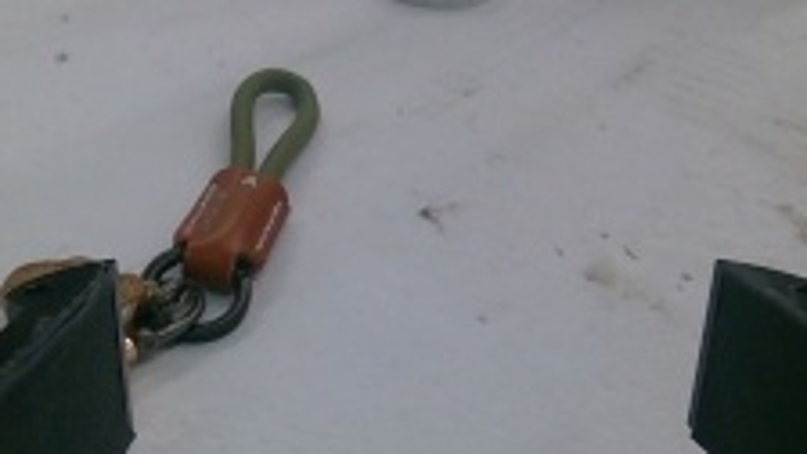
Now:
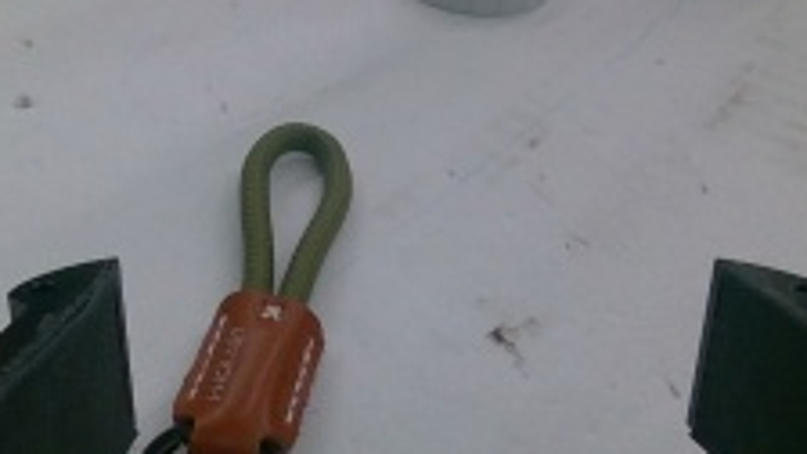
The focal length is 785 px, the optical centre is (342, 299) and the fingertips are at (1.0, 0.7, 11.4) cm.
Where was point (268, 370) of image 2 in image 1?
[245, 216]
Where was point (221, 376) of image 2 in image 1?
[210, 217]
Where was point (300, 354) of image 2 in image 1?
[270, 210]
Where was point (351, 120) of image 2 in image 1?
[322, 75]
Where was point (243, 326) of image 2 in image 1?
[227, 188]
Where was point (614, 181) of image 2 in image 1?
[530, 120]
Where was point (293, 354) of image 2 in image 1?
[265, 209]
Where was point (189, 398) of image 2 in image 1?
[185, 231]
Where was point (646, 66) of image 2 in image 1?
[568, 45]
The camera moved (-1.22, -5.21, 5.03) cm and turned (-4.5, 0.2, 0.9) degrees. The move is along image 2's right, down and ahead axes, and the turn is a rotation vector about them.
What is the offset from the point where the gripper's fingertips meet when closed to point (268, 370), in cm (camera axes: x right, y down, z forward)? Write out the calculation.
Same point in image 1: (245, 216)
Lens distortion: small
Corrected for the turn = (245, 216) rotated by (4.5, -0.2, -0.9) degrees = (239, 155)
Disparity in y = 155 - 370 = -215 px
Pixels from centre = 155 - 299 = -144 px
Depth = (focal length * move down - pixels from centre * move ahead) / disparity = (785 * (-5.21) - (-144) * 5.03) / (-215) = (-4089.85 - (-724.32)) / (-215) = -3365.53 / (-215) = 15.7 cm
Right of the camera = (x - centre x) * depth / focal length = (268 - 342) * 15.7 / 785 = -1.5 cm
Down from the camera = (y - centre y) * depth / focal length = (370 - 299) * 15.7 / 785 = 1.4 cm
From the fingertips = (right, down, depth) - fingertips = (-1.5, 1.4, 15.7) - (1.0, 0.7, 11.4) = (-2.5, 0.7, 4.3) cm
Is that point where the fingertips would close? no
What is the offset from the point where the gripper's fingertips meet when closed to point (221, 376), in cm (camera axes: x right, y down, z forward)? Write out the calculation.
Same point in image 1: (210, 217)
Lens distortion: small
Corrected for the turn = (210, 217) rotated by (4.5, -0.2, -0.9) degrees = (204, 156)
Disparity in y = 156 - 376 = -220 px
Pixels from centre = 156 - 299 = -143 px
Depth = (focal length * move down - pixels from centre * move ahead) / disparity = (785 * (-5.21) - (-143) * 5.03) / (-220) = (-4089.85 - (-719.29)) / (-220) = -3370.56 / (-220) = 15.3 cm
Right of the camera = (x - centre x) * depth / focal length = (221 - 342) * 15.3 / 785 = -2.4 cm
Down from the camera = (y - centre y) * depth / focal length = (376 - 299) * 15.3 / 785 = 1.5 cm
From the fingertips = (right, down, depth) - fingertips = (-2.4, 1.5, 15.3) - (1.0, 0.7, 11.4) = (-3.4, 0.8, 3.9) cm
Is that point where the fingertips would close? no
